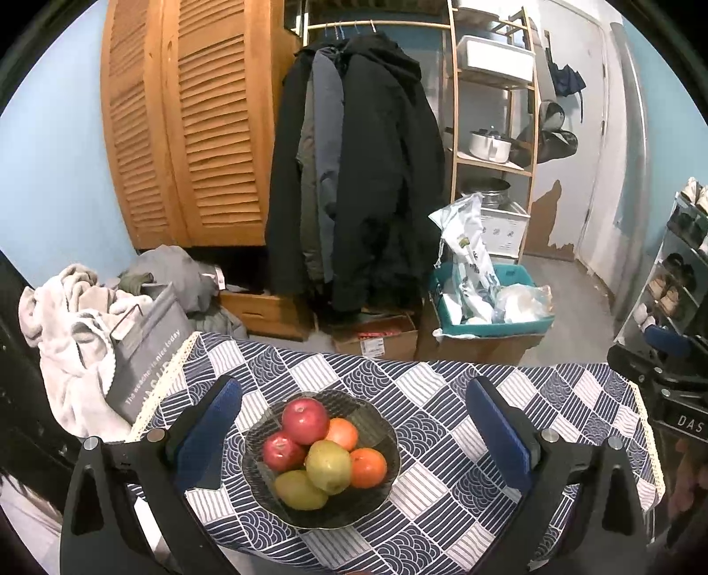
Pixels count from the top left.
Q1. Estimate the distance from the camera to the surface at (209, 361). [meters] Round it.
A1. 0.53 meters

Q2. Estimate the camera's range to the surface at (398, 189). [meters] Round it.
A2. 0.61 meters

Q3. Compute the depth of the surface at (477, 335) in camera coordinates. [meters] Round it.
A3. 0.64 meters

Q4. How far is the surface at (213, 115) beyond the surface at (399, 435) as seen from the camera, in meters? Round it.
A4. 0.15 meters

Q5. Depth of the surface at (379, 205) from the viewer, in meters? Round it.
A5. 0.60 meters

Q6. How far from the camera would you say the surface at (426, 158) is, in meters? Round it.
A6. 0.61 meters

